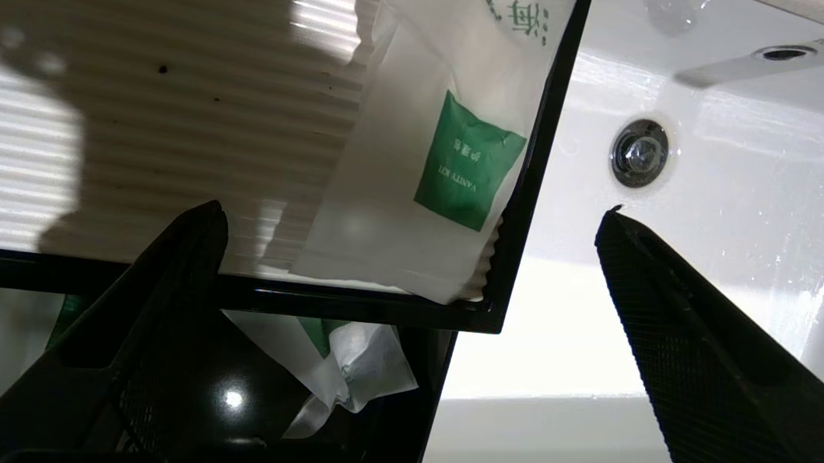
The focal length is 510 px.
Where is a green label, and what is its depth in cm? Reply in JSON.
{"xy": [476, 149], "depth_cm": 14.9}
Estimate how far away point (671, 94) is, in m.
0.39
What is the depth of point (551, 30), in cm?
15.3
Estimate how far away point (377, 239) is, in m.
0.15
